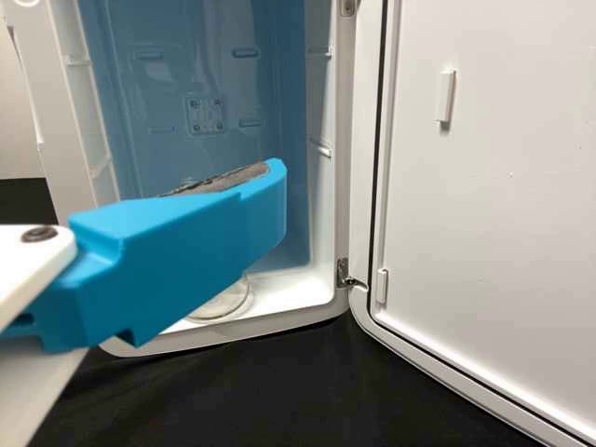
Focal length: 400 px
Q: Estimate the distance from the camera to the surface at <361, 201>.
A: 37.2 cm
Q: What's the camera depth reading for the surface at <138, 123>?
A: 50.0 cm
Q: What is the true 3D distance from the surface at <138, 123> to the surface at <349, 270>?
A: 31.3 cm
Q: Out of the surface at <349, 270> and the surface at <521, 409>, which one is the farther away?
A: The surface at <349, 270>
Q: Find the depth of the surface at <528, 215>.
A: 26.4 cm
